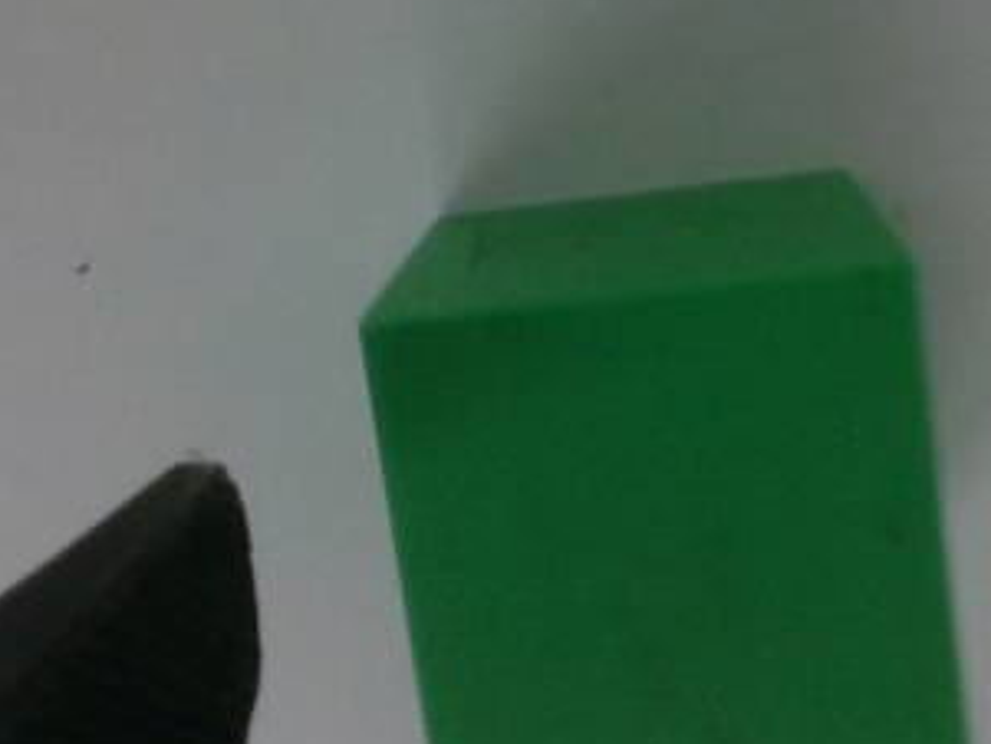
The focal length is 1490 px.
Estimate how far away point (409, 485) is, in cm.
13.2
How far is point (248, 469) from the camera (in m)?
0.18
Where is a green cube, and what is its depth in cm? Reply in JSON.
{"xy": [646, 350], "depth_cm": 12.9}
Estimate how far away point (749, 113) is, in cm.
17.3
